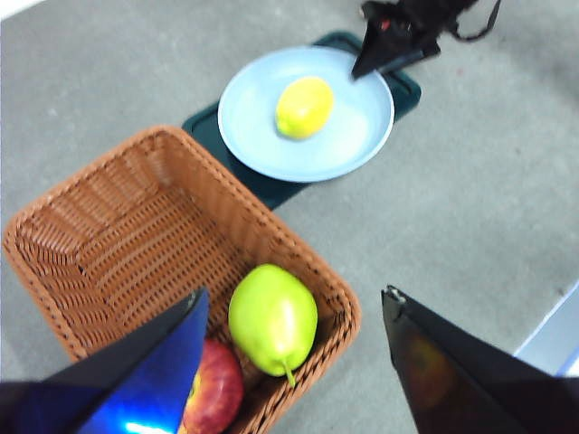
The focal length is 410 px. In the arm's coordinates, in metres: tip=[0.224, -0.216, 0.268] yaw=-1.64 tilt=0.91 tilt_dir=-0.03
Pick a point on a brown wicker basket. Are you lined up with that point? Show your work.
Brown wicker basket: at (118, 226)
Going straight down, the gripper lands at: (313, 408)
Error right in the image ≈ -0.199 m
Error up in the image ≈ 0.173 m
Image right, in the arm's axes = (cos(yaw), sin(yaw)) = (cos(-1.64), sin(-1.64)) = (-0.069, -0.998)
Image up, in the arm's axes = (-sin(yaw), cos(yaw)) = (0.998, -0.069)
Move = error right * image right + error up * image up = -0.199 * (-0.069, -0.998) + 0.173 * (0.998, -0.069) = (0.186, 0.187) m
New position = tip + move = (0.224, -0.216) + (0.186, 0.187) = (0.410, -0.029) m
Distance to move = sqrt(0.186^2 + 0.187^2) = 0.264 m
Lined up (within 0.02 m)? 0.264 >= 0.02, so no
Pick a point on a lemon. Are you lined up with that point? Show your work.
Lemon: at (304, 106)
Going straight down, the gripper lands at: (313, 408)
Error right in the image ≈ -0.001 m
Error up in the image ≈ 0.286 m
Image right, in the arm's axes = (cos(yaw), sin(yaw)) = (cos(-1.64), sin(-1.64)) = (-0.069, -0.998)
Image up, in the arm's axes = (-sin(yaw), cos(yaw)) = (0.998, -0.069)
Move = error right * image right + error up * image up = -0.001 * (-0.069, -0.998) + 0.286 * (0.998, -0.069) = (0.285, -0.019) m
New position = tip + move = (0.224, -0.216) + (0.285, -0.019) = (0.509, -0.235) m
Distance to move = sqrt(0.285^2 + (-0.019)^2) = 0.286 m
Lined up (within 0.02 m)? 0.286 >= 0.02, so no
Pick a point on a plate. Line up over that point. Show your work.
Plate: at (361, 127)
Going straight down, the gripper lands at: (313, 408)
Error right in the image ≈ 0.064 m
Error up in the image ≈ 0.296 m
Image right, in the arm's axes = (cos(yaw), sin(yaw)) = (cos(-1.64), sin(-1.64)) = (-0.069, -0.998)
Image up, in the arm's axes = (-sin(yaw), cos(yaw)) = (0.998, -0.069)
Move = error right * image right + error up * image up = 0.064 * (-0.069, -0.998) + 0.296 * (0.998, -0.069) = (0.291, -0.084) m
New position = tip + move = (0.224, -0.216) + (0.291, -0.084) = (0.515, -0.300) m
Distance to move = sqrt(0.291^2 + (-0.084)^2) = 0.303 m
Lined up before the move (within 0.02 m)? 0.303 >= 0.02, so no
